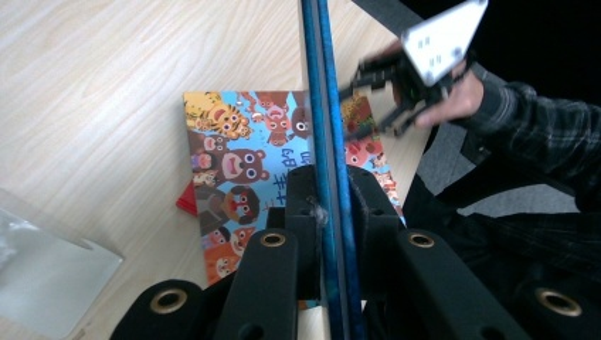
(1) Need to know how much deeper the light blue cartoon-animal book near (234, 186) is than the spot at pixel (335, 235). I need it in m.
Solution: about 0.265 m
(2) Compute the depth of the spot at pixel (464, 138) in camera coordinates. I need it in m.
Solution: about 1.494 m
(3) Check whether the spot at pixel (369, 48) lies at a greater depth than the spot at pixel (228, 265). (Y/N)
Solution: Y
(4) Taking 0.6 m as the threshold, is the spot at pixel (192, 184) beyond it from the camera? (Y/N)
Solution: N
(5) Find the depth of the spot at pixel (485, 275). I need it in m.
Solution: about 0.456 m
